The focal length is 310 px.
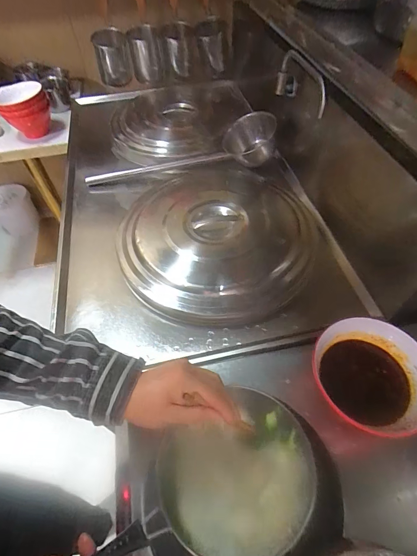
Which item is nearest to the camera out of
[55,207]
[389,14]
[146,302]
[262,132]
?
[389,14]

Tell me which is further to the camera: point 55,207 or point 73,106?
point 55,207

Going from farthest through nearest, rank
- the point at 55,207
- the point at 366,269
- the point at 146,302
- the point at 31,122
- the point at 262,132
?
the point at 55,207, the point at 31,122, the point at 262,132, the point at 366,269, the point at 146,302

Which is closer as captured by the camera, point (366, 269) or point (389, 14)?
point (389, 14)

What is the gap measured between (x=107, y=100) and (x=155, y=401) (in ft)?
3.596

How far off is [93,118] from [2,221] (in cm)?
89.2

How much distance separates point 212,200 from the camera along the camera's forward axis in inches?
30.41

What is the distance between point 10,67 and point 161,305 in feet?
3.825

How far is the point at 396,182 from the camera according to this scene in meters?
0.750

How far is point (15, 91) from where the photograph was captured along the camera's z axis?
1.042 meters

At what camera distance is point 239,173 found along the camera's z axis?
85.0 cm

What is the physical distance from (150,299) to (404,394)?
476mm

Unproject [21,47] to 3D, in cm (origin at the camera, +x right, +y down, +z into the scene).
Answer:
(-74.5, -92.0, 125.2)

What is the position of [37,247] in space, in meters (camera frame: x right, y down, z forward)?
(-0.922, -0.162, 1.686)

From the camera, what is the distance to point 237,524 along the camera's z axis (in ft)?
1.309

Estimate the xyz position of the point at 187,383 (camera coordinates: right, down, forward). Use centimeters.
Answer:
(-2.3, 12.0, 35.7)

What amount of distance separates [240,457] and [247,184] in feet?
2.156

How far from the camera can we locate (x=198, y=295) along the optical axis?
63.0 cm

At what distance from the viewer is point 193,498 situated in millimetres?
421

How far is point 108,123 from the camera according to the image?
1060 mm

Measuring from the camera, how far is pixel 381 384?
19.25 inches

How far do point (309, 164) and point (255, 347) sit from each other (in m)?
0.547

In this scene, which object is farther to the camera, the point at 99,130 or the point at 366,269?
the point at 99,130
